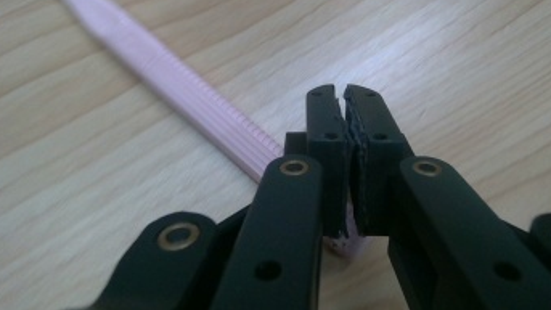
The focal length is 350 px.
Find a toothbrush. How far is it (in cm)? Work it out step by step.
Location: (236, 135)
Opposite edges: (117, 55), (142, 28)
Apparent size = sqrt((142 - 117)**2 + (55 - 28)**2) = 37 px
True size ~ 1.2 cm
Depth = focal length * true size / apparent size = 350 * 1.2 / 37 = 11.4 cm
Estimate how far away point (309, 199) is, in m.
0.065
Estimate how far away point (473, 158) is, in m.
0.115
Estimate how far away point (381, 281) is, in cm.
10.1
